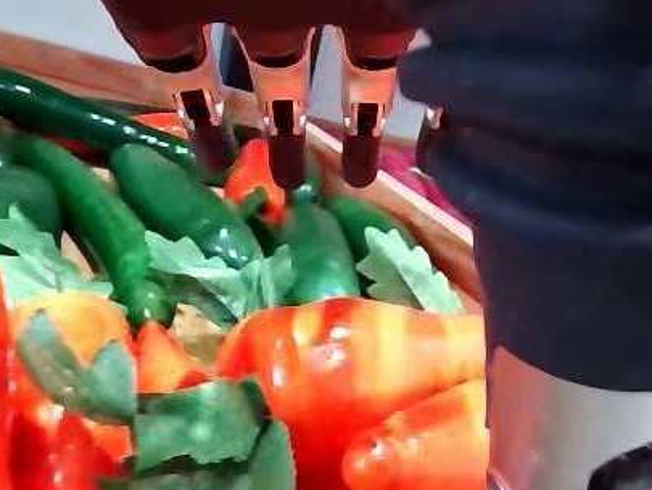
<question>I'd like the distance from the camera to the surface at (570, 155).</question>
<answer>0.053m</answer>
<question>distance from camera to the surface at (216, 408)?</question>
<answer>0.115m</answer>
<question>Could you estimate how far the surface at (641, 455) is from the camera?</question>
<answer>0.067m</answer>
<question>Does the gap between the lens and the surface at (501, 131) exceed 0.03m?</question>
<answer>yes</answer>
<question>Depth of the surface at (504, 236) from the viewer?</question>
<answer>0.061m</answer>
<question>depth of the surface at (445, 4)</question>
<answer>0.056m</answer>
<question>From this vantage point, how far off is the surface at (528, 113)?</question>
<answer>0.052m</answer>
